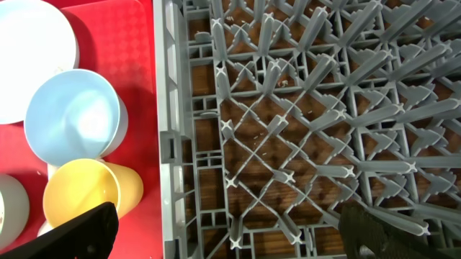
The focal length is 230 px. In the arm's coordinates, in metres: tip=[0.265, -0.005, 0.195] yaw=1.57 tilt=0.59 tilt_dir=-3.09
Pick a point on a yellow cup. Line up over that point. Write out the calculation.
Yellow cup: pixel (83, 191)
Spot straight below the gripper: (234, 186)
Offset right in the image ~ -0.177 m
Offset up in the image ~ -0.010 m
Image right, in the arm's axes = (cos(yaw), sin(yaw)) = (cos(1.57), sin(1.57)) = (0.001, 1.000)
Image up, in the arm's axes = (-sin(yaw), cos(yaw)) = (-1.000, 0.001)
Move = offset right * image right + offset up * image up = -0.177 * (0.001, 1.000) + (-0.010) * (-1.000, 0.001) = (0.010, -0.177) m
Goal = tip + move = (0.265, -0.005) + (0.010, -0.177) = (0.275, -0.182) m
Distance to move = sqrt(0.010**2 + (-0.177)**2) = 0.177 m
Lined up before moving (within 0.02 m)? 0.177 >= 0.02, so no
